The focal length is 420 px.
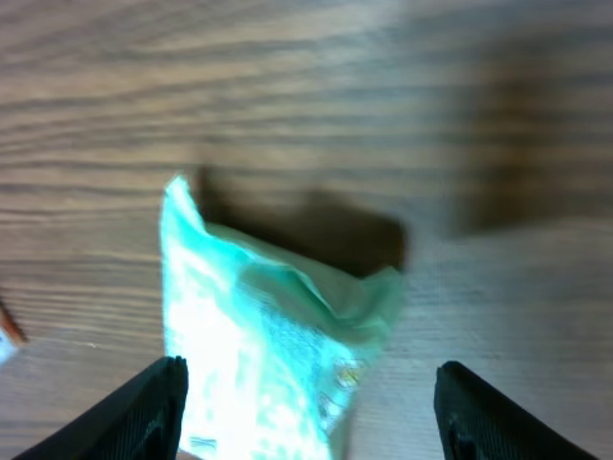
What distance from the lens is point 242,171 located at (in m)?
0.13

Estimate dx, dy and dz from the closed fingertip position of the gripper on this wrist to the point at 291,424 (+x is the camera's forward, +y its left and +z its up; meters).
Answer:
(0.038, 0.006, -0.028)

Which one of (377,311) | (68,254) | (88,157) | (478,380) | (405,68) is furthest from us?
(68,254)

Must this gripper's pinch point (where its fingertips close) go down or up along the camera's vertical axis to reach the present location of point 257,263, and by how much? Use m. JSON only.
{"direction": "up", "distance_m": 0.024}

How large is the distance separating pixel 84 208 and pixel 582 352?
0.576 ft

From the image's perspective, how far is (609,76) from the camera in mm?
92

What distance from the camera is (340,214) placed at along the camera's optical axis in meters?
0.13

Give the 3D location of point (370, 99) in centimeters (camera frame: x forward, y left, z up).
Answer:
(11.0, -1.7, 3.5)

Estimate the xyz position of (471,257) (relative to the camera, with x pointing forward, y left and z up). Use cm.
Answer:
(11.9, -4.8, -0.8)

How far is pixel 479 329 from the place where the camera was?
12.8 cm

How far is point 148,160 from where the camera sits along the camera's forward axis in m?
0.14

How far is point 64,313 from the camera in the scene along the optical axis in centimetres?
18.7

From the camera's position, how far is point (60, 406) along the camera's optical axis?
220mm

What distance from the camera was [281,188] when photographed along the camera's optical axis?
0.13 metres

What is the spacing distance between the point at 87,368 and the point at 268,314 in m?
0.13

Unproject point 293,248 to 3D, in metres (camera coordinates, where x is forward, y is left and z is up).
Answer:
(0.136, 0.004, -0.006)

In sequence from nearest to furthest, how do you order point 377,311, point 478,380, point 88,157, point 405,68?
point 478,380 → point 405,68 → point 377,311 → point 88,157

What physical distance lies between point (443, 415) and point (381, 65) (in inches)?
3.35

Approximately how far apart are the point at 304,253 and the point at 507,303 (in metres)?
0.06

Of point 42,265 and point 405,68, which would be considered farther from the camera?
point 42,265

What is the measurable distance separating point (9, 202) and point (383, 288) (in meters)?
0.15

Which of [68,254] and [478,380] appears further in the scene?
[68,254]

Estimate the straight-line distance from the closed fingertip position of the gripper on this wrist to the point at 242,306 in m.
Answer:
0.04

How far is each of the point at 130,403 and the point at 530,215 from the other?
10.4cm

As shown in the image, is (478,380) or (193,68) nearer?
(478,380)

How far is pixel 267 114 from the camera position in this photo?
0.12 meters

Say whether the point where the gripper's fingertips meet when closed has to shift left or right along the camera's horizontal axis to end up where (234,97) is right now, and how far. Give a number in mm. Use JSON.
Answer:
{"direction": "left", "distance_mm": 23}
